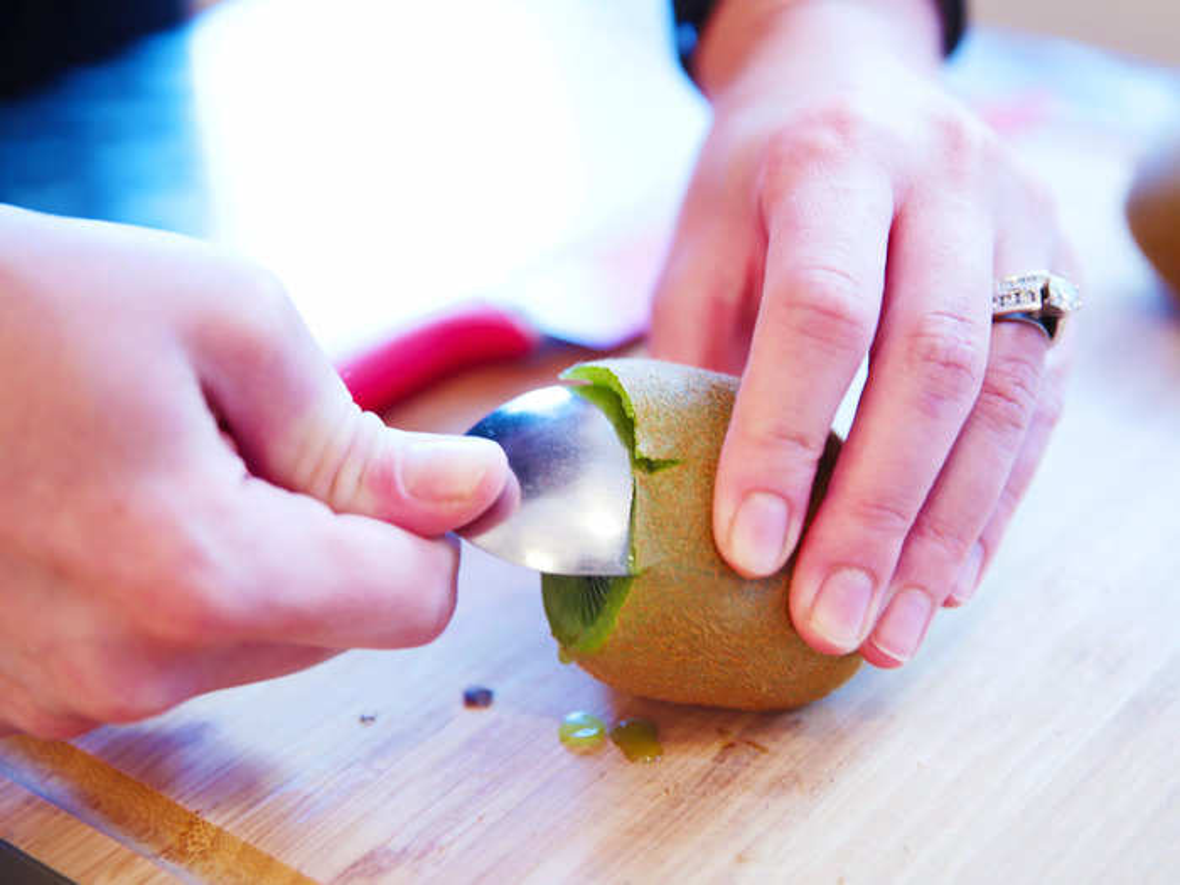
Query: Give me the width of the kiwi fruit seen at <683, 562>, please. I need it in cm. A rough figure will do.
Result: About 5 cm across.
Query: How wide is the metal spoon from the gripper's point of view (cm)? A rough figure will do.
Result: 3 cm
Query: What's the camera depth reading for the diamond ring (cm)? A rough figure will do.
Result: Roughly 30 cm from the viewpoint.
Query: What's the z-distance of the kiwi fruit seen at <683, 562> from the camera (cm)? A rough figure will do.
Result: It's roughly 27 cm from the lens.
